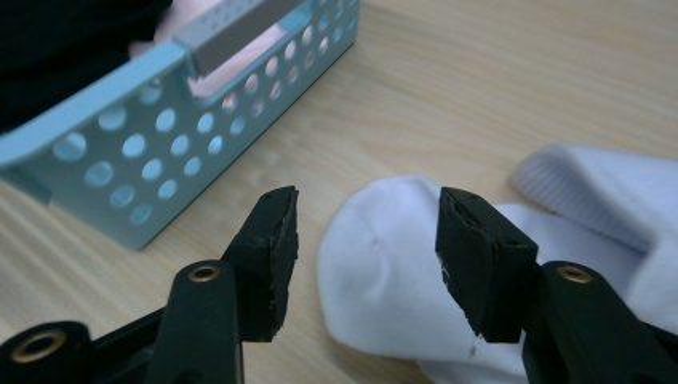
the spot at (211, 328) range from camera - 54 mm
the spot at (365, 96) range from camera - 214 mm
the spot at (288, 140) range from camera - 197 mm
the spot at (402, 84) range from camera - 220 mm
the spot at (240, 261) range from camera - 71 mm
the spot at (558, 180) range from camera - 152 mm
